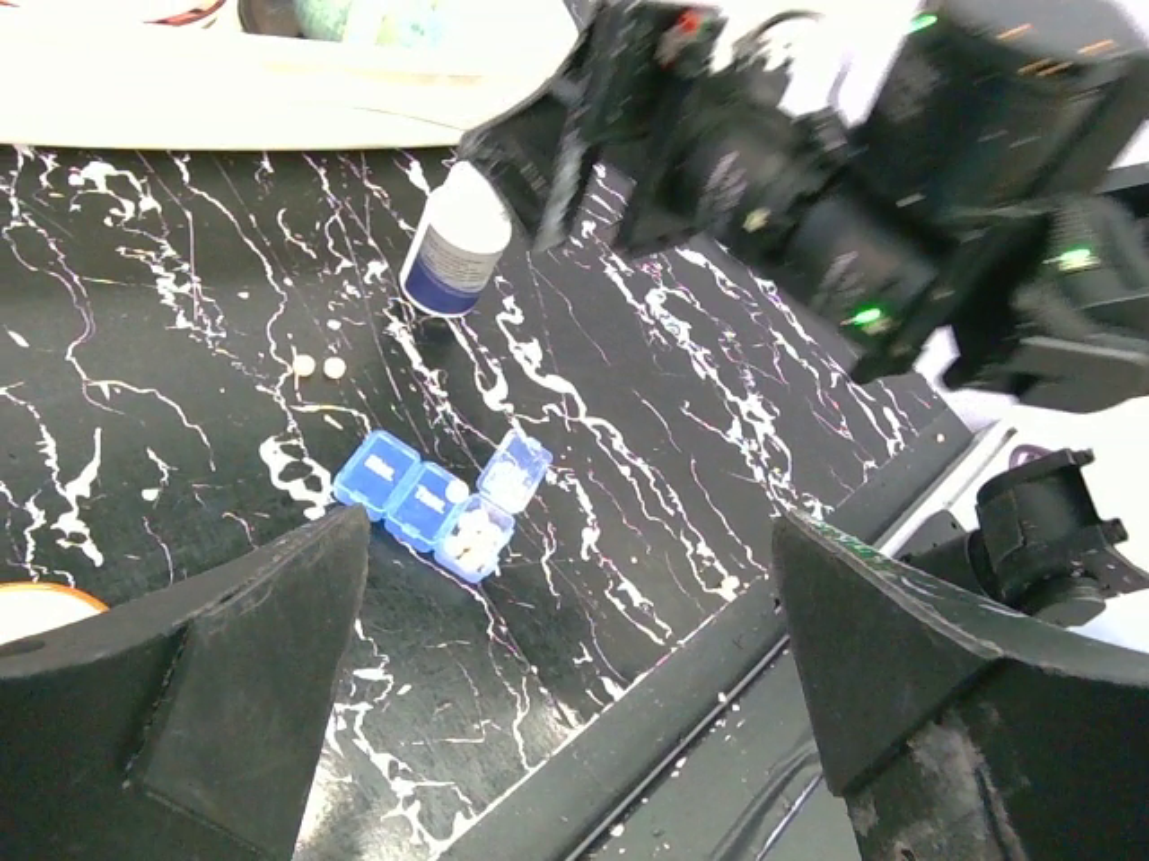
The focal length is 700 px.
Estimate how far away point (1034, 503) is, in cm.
40.2
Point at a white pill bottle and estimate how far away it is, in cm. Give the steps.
Position in the image: (464, 228)
Opposite edges: (418, 223), (496, 264)
Apparent size = √((496 - 418)² + (264 - 223)²) = 88 px
True size ≈ 4.8 cm
Distance from the camera = focal length × true size / apparent size = 700 × 4.8 / 88 = 38.2 cm
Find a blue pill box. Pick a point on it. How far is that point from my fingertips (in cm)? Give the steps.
Where the fingertips would meet: at (568, 528), depth ≈ 14.9 cm
Blue pill box: at (377, 474), depth ≈ 33.5 cm
Ahead = object depth - fingertip depth = 33.5 - 14.9 = 18.6 cm
Right of the fingertips ≈ -9.3 cm
Down from the fingertips ≈ -0.1 cm
Distance = √(ahead² + right² + down²) = √(18.6² + (-9.3)² + (-0.1)²) = 20.8 cm
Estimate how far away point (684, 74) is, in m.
0.249
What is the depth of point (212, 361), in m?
0.349
